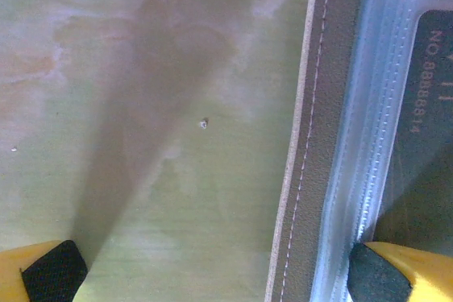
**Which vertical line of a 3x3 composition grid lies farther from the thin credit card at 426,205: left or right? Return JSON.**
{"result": "left"}

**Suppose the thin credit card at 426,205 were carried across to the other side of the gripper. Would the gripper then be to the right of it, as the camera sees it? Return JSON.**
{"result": "yes"}

